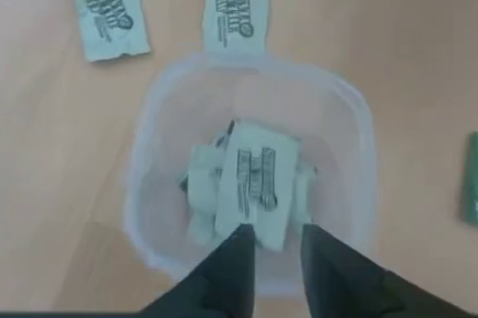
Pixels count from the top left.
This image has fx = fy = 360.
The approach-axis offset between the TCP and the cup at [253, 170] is 67 millimeters.
